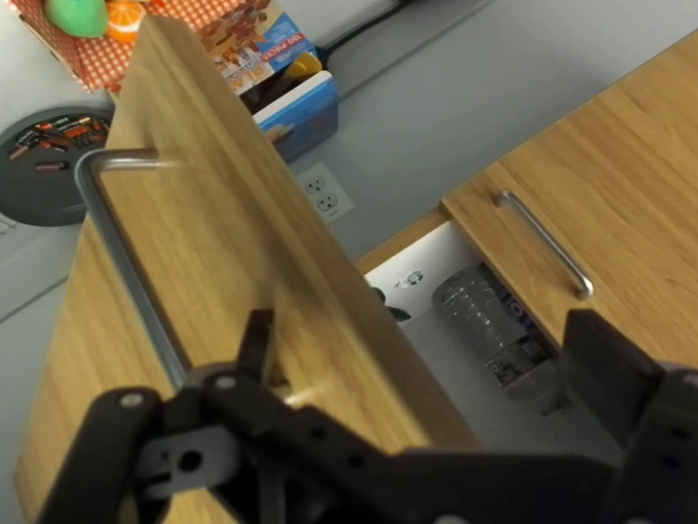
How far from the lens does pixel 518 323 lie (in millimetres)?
644

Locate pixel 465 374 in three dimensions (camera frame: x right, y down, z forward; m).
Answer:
(0.146, 0.142, 0.683)

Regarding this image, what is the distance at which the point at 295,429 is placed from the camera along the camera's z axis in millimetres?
92

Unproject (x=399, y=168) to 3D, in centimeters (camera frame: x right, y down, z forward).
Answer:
(8.4, -15.8, 91.0)

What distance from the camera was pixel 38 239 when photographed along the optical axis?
0.927 metres

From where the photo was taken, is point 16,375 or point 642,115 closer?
point 642,115

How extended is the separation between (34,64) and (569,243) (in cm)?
69.2

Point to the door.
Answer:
[194, 254]

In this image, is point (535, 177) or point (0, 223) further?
point (0, 223)

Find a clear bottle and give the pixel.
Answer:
(477, 313)

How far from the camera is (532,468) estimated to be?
3.72 inches

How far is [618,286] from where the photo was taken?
0.434 m

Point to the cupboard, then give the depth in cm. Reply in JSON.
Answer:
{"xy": [660, 189], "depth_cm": 45.6}

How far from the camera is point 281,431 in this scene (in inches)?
3.60

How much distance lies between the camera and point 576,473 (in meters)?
0.094

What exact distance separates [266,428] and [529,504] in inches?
1.75

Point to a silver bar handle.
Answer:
(123, 254)

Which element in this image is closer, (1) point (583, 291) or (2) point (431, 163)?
(1) point (583, 291)

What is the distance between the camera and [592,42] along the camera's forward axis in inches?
37.00

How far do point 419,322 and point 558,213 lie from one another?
0.291 meters

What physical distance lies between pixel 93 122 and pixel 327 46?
43.7 centimetres
